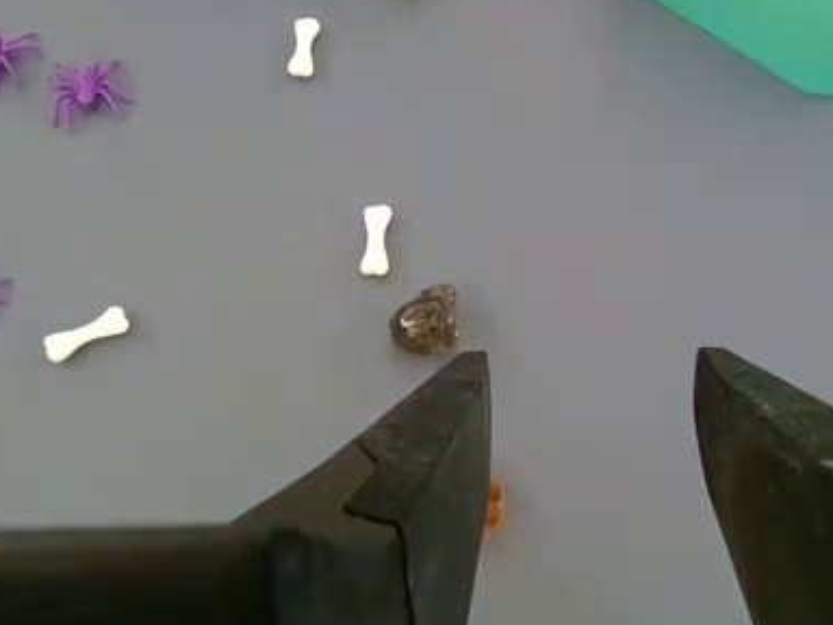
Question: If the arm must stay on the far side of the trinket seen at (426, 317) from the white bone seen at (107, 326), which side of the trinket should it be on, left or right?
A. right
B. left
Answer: A

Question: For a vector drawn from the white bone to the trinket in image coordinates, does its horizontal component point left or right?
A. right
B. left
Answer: A

